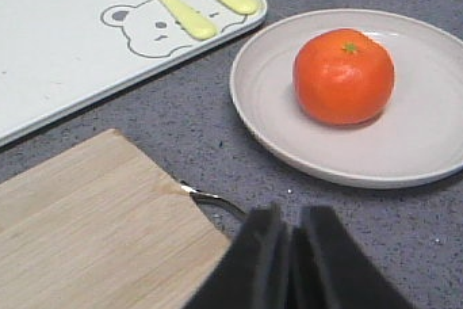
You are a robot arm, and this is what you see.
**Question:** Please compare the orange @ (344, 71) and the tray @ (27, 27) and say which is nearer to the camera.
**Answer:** The orange

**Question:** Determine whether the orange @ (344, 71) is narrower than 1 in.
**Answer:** No

